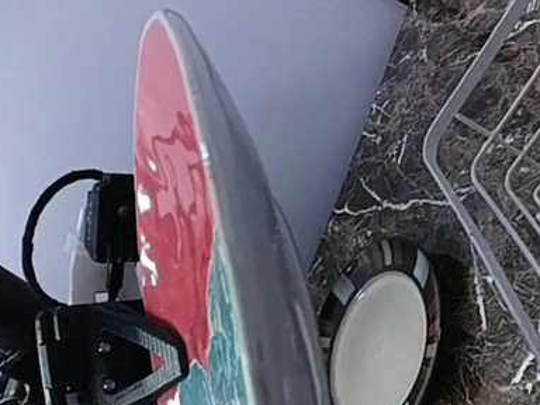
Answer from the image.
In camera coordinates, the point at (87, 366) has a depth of 252 millimeters.
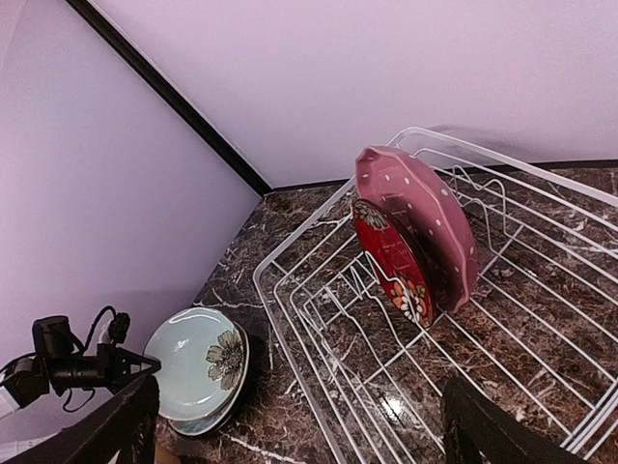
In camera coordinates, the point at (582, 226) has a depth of 288 millimeters.
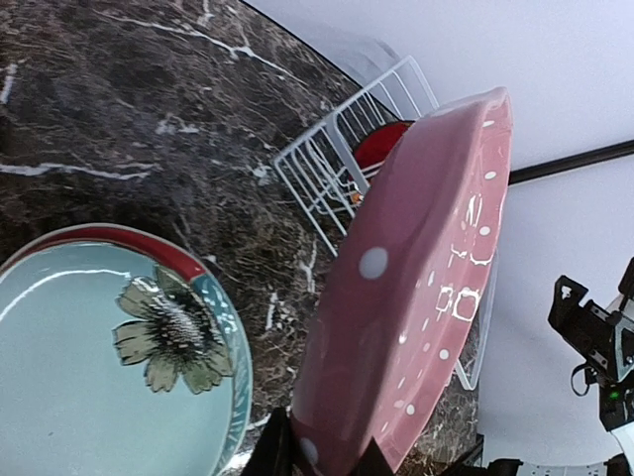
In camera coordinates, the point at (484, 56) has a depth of 470 millimeters.
